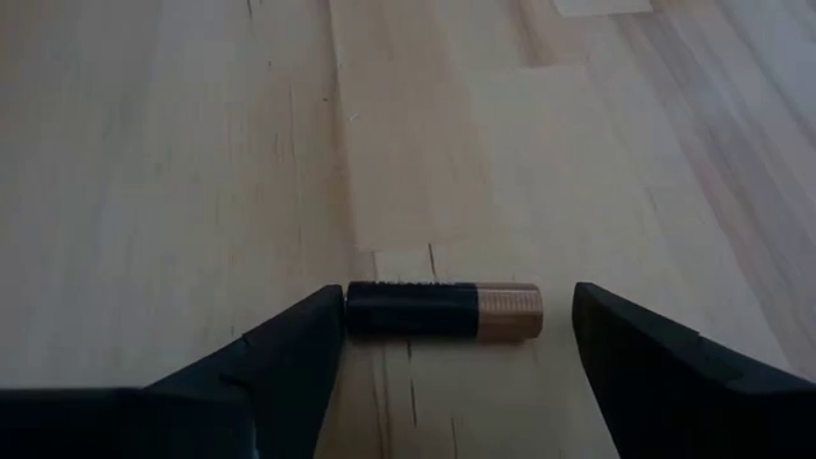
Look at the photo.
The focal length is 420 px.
| the battery aperture needed (centimeters) | 1.3 |
| the battery longest visible dimension (centimeters) | 5.0 |
| the battery distance from lens (centimeters) | 10.4 |
